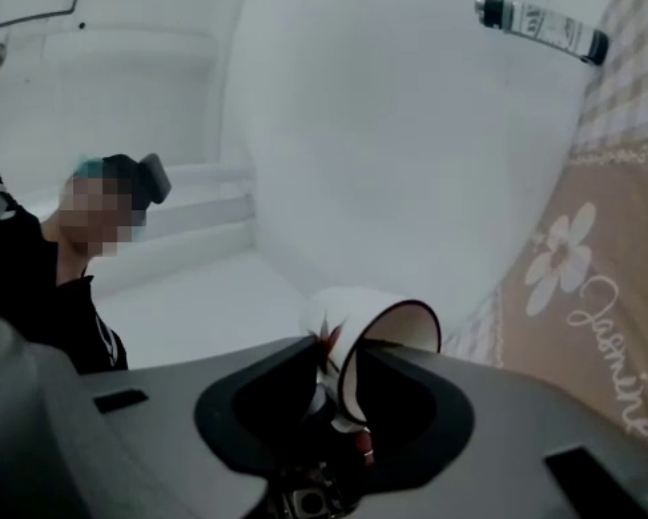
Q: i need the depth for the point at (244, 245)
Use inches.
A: The point at (244, 245) has a depth from the camera of 48.8 inches.
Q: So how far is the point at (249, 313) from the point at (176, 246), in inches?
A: The point at (249, 313) and the point at (176, 246) sit about 22.0 inches from each other.
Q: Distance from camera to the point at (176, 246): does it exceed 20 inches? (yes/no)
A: yes
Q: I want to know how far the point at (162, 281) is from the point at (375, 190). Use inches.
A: The distance of the point at (162, 281) from the point at (375, 190) is about 44.3 inches.
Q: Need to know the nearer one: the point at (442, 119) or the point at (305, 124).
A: From the camera's viewpoint, the closer of the point at (442, 119) and the point at (305, 124) is the point at (442, 119).
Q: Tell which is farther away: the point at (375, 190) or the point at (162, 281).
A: Of the point at (375, 190) and the point at (162, 281), the one sitting further away is the point at (162, 281).
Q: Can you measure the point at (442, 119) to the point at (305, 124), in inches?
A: A straight line from the point at (442, 119) to the point at (305, 124) would be 19.7 inches long.
